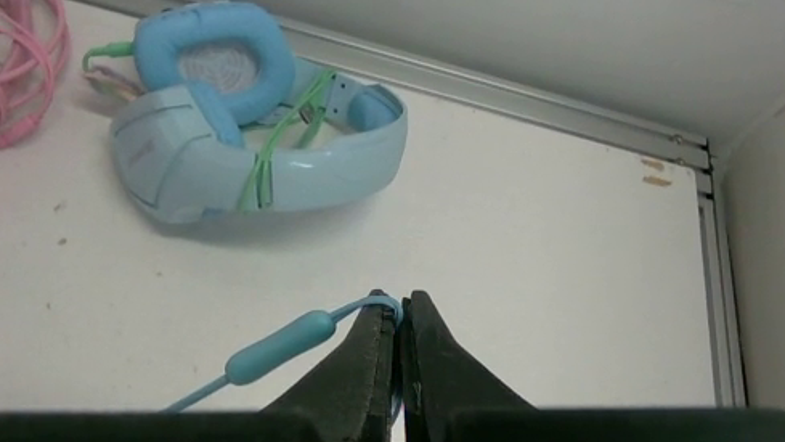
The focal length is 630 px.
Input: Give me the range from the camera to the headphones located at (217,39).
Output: 45.7 cm
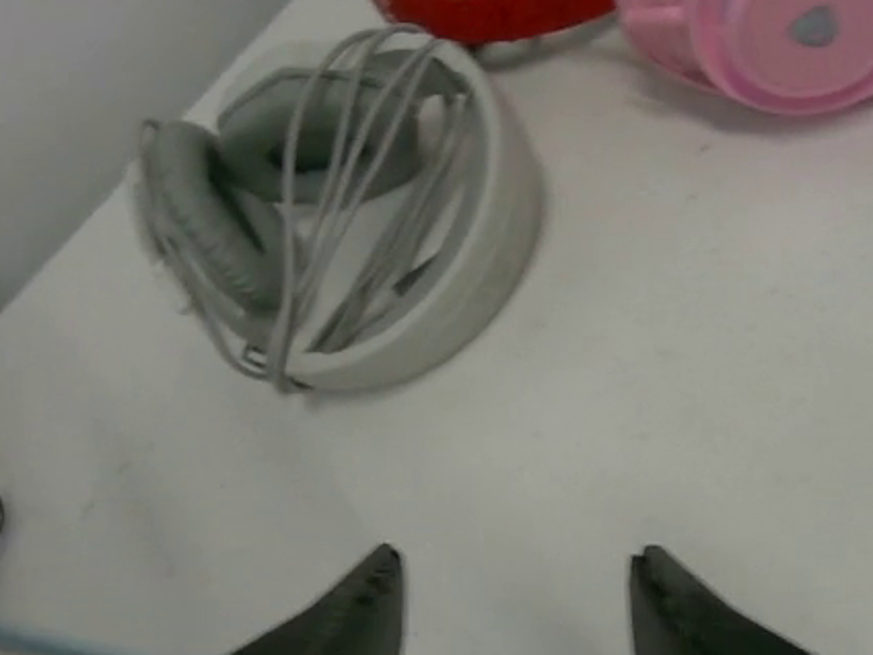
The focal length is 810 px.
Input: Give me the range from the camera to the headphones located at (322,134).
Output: 42.4 cm
